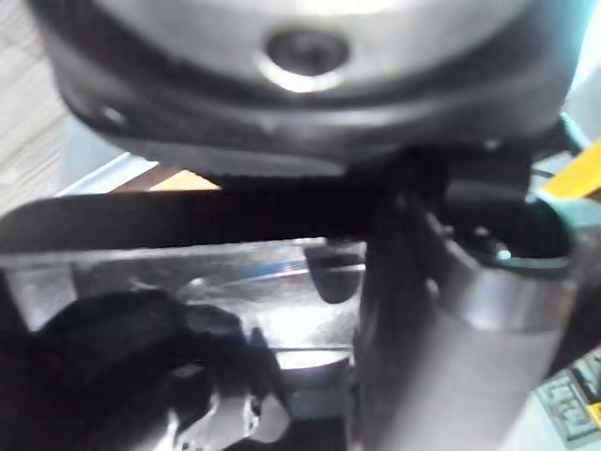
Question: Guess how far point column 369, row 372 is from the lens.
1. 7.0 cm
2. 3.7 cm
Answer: 1. 7.0 cm

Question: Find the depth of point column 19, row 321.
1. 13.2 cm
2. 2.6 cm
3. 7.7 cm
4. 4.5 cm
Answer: 3. 7.7 cm

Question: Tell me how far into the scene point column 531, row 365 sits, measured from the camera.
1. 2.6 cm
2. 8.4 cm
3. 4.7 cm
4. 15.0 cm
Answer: 3. 4.7 cm

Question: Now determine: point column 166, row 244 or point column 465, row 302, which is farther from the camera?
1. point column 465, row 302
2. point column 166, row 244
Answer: 2. point column 166, row 244

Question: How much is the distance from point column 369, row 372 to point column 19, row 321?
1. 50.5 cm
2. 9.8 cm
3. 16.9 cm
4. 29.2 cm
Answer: 2. 9.8 cm

